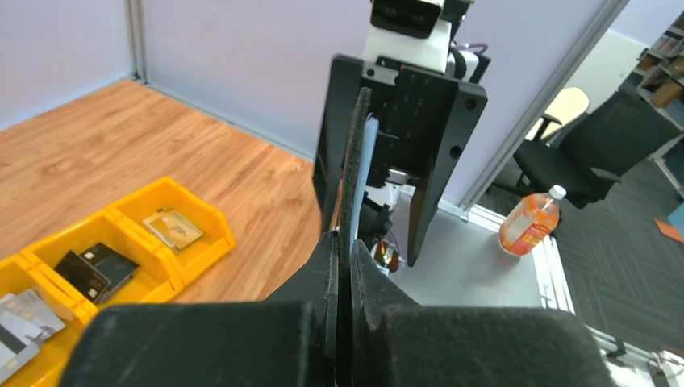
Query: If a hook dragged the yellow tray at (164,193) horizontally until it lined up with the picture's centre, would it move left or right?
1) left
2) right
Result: 2
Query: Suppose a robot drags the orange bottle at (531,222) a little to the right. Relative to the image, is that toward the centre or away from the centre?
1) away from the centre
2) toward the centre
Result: 1
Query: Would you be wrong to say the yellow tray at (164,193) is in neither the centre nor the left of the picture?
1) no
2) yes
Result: 2
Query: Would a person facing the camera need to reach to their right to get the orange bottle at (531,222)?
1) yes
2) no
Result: 2
